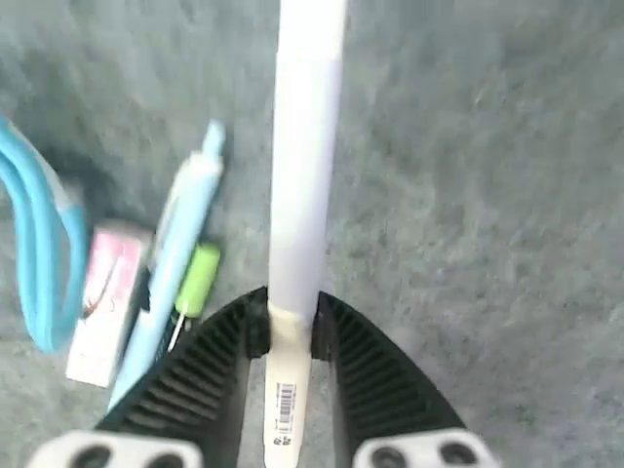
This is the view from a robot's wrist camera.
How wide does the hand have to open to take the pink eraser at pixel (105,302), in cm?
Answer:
~1.6 cm.
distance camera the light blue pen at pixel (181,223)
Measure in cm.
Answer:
~15.4 cm.
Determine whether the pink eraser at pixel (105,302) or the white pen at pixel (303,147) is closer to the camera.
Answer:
The white pen.
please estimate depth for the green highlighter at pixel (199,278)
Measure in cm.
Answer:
~15.6 cm.
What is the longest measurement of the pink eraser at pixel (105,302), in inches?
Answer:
~2.4 in.
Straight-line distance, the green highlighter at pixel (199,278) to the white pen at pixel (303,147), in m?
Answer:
~0.078 m.
